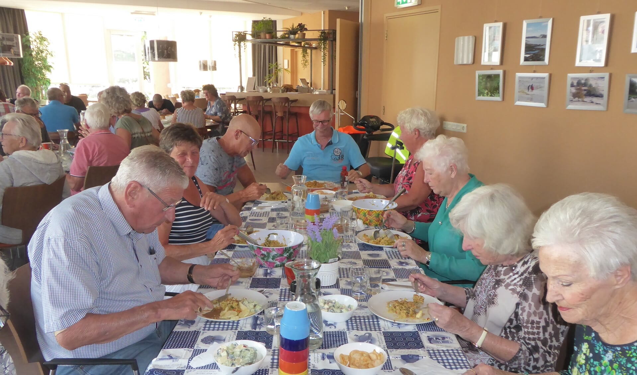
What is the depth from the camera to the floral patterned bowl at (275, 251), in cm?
193.1
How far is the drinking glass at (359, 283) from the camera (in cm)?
170.1
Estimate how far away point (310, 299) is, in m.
1.354
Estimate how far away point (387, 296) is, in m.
1.646
